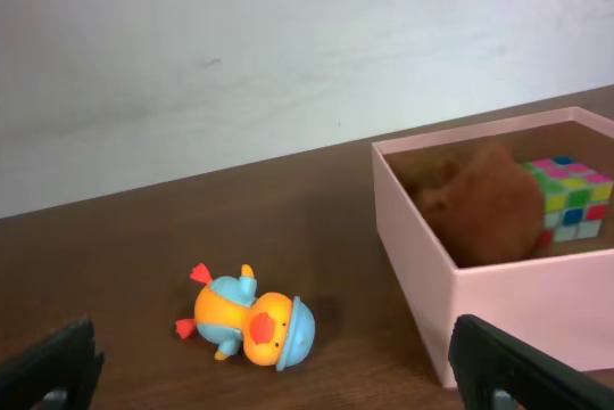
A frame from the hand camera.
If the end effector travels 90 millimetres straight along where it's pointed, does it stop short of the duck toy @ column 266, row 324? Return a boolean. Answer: True
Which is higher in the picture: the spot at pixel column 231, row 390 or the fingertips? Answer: The fingertips
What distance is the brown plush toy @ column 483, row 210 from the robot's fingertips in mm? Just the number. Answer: 248
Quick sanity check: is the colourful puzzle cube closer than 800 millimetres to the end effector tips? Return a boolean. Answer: True
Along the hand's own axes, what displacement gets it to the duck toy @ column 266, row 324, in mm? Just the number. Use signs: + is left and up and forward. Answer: [8, -117, 126]
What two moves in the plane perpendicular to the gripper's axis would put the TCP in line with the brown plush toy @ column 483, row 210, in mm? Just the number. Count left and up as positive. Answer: [-158, -55]
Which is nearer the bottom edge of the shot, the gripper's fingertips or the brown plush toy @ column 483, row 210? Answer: The gripper's fingertips
